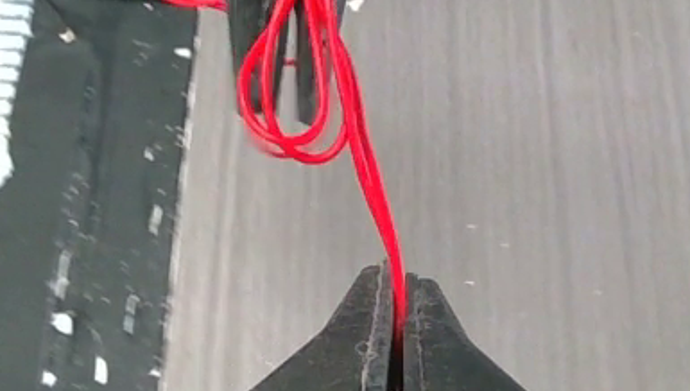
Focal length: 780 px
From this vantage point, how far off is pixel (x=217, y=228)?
462mm
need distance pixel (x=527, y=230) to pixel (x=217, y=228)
186mm
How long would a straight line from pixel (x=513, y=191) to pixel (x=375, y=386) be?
399mm
